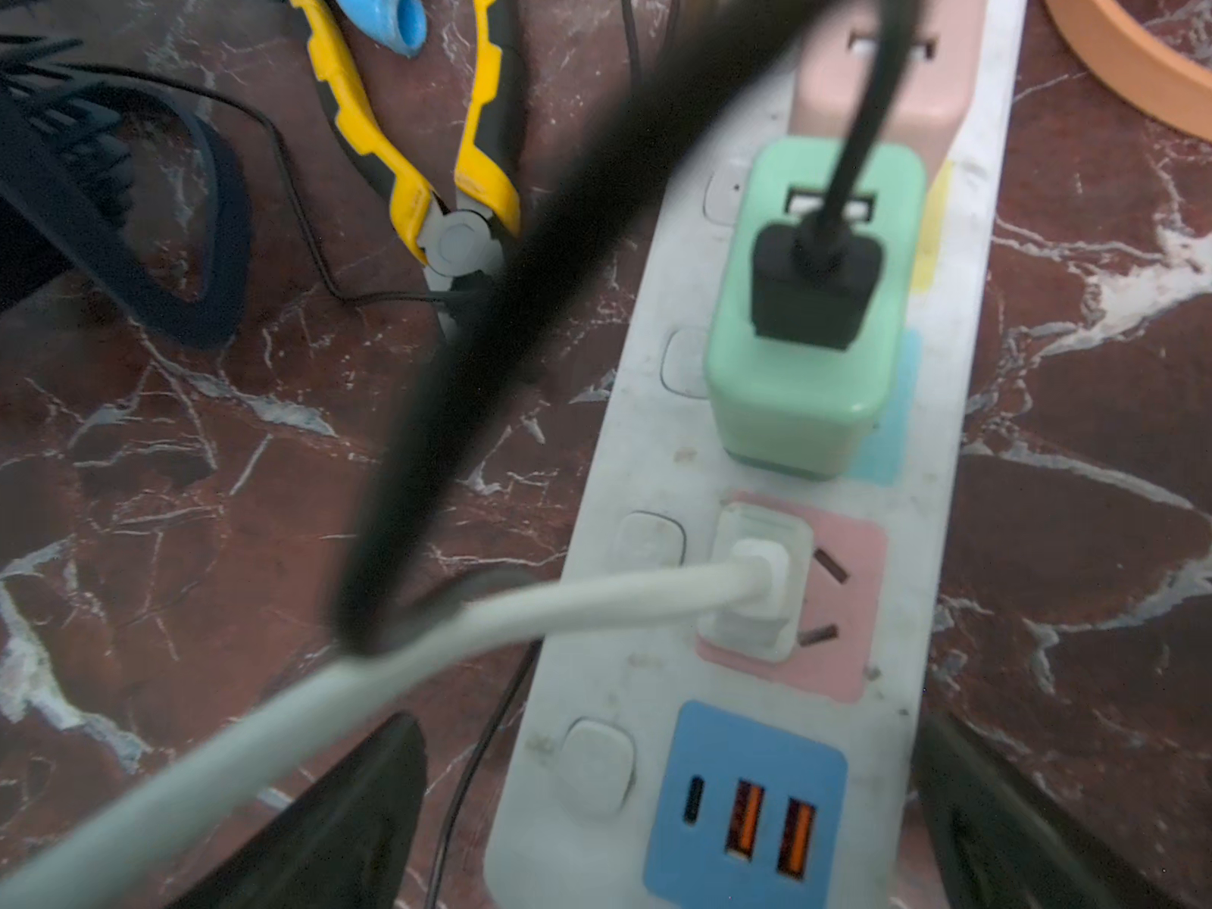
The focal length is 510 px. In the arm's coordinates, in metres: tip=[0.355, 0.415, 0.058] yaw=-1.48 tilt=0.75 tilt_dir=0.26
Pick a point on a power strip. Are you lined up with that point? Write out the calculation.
Power strip: at (622, 793)
Where the gripper would land if lowered straight down: (679, 726)
Offset right in the image: about -0.012 m
Offset up in the image: about -0.012 m
Image right, in the arm's axes = (cos(yaw), sin(yaw)) = (cos(-1.48), sin(-1.48)) = (0.091, -0.996)
Image up, in the arm's axes = (-sin(yaw), cos(yaw)) = (0.996, 0.091)
Move = offset right * image right + offset up * image up = -0.012 * (0.091, -0.996) + (-0.012) * (0.996, 0.091) = (-0.013, 0.011) m
Goal = tip + move = (0.355, 0.415) + (-0.013, 0.011) = (0.342, 0.426) m
Distance to move = sqrt((-0.013)^2 + 0.011^2) = 0.017 m
Lined up (within 0.02 m)? 0.017 < 0.02, so yes
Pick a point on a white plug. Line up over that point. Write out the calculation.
White plug: at (753, 629)
Where the gripper would land if lowered straight down: (679, 726)
Offset right in the image: about 0.016 m
Offset up in the image: about 0.018 m
Image right, in the arm's axes = (cos(yaw), sin(yaw)) = (cos(-1.48), sin(-1.48)) = (0.091, -0.996)
Image up, in the arm's axes = (-sin(yaw), cos(yaw)) = (0.996, 0.091)
Move = offset right * image right + offset up * image up = 0.016 * (0.091, -0.996) + 0.018 * (0.996, 0.091) = (0.019, -0.014) m
Goal = tip + move = (0.355, 0.415) + (0.019, -0.014) = (0.374, 0.401) m
Distance to move = sqrt(0.019^2 + (-0.014)^2) = 0.024 m
Lined up to begin with (within 0.02 m)? 0.024 >= 0.02, so no
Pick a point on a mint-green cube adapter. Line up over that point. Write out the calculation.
Mint-green cube adapter: at (798, 399)
Where the gripper would land if lowered straight down: (679, 726)
Offset right in the image: about 0.022 m
Offset up in the image: about 0.047 m
Image right, in the arm's axes = (cos(yaw), sin(yaw)) = (cos(-1.48), sin(-1.48)) = (0.091, -0.996)
Image up, in the arm's axes = (-sin(yaw), cos(yaw)) = (0.996, 0.091)
Move = offset right * image right + offset up * image up = 0.022 * (0.091, -0.996) + 0.047 * (0.996, 0.091) = (0.049, -0.018) m
Goal = tip + move = (0.355, 0.415) + (0.049, -0.018) = (0.404, 0.397) m
Distance to move = sqrt(0.049^2 + (-0.018)^2) = 0.052 m
Lined up to begin with (within 0.02 m)? 0.052 >= 0.02, so no
